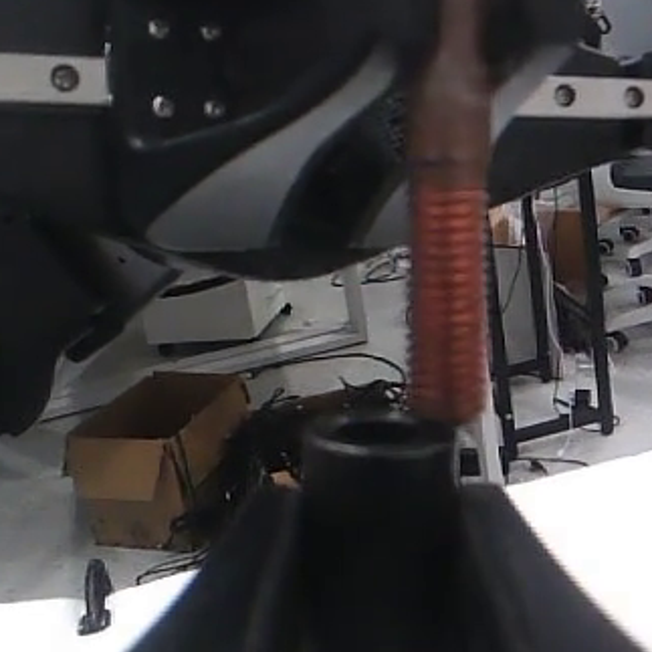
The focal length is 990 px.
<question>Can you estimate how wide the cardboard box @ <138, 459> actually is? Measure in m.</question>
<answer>0.42 metres</answer>
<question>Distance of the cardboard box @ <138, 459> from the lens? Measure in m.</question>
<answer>2.12 metres</answer>
